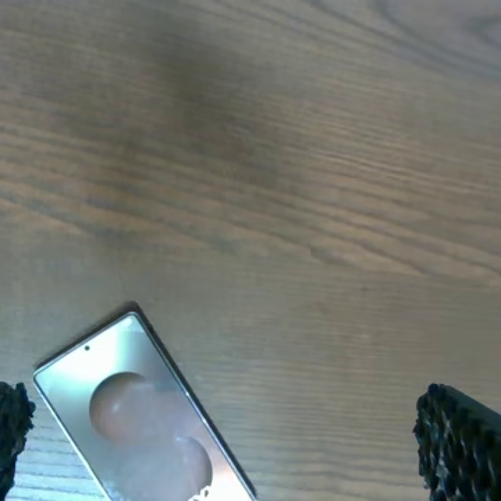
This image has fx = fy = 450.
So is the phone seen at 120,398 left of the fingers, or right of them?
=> left
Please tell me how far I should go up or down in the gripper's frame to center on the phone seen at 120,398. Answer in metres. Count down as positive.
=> 0.144
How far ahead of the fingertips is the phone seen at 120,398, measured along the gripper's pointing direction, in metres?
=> 0.151
